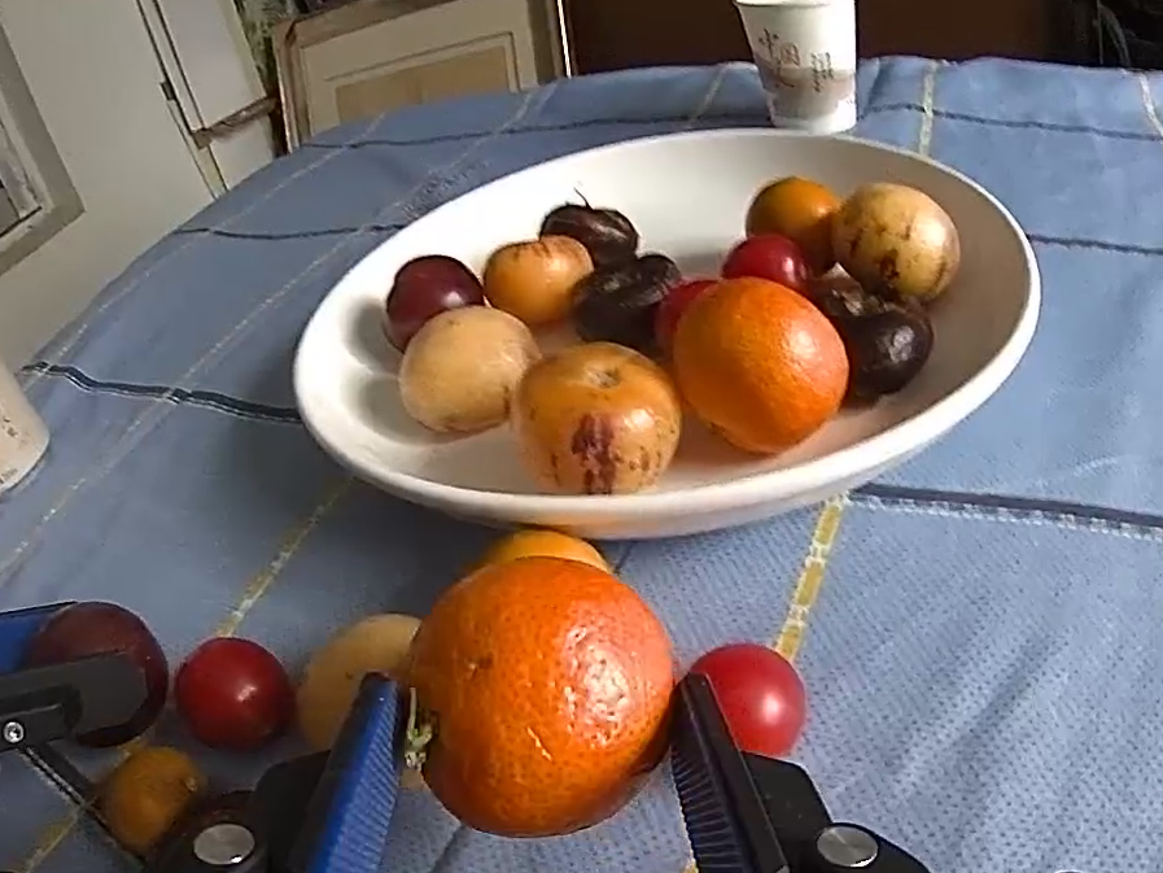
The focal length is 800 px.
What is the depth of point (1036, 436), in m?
0.20
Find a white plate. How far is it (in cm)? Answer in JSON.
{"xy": [689, 191], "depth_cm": 34.7}
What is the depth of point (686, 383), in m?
0.20
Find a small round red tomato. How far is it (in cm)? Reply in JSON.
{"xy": [761, 694], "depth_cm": 14.9}
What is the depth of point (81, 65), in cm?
113.8
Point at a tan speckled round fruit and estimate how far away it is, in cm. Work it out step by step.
Pixel: (466, 361)
Opposite edges: (431, 428), (497, 309)
Apparent size = √((497 − 431)² + (428 − 309)²) = 136 px
True size ≈ 4.3 cm
Depth = focal length × true size ÷ apparent size = 800 × 4.3 ÷ 136 = 25.3 cm
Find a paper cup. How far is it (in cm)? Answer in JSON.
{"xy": [796, 26], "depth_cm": 37.2}
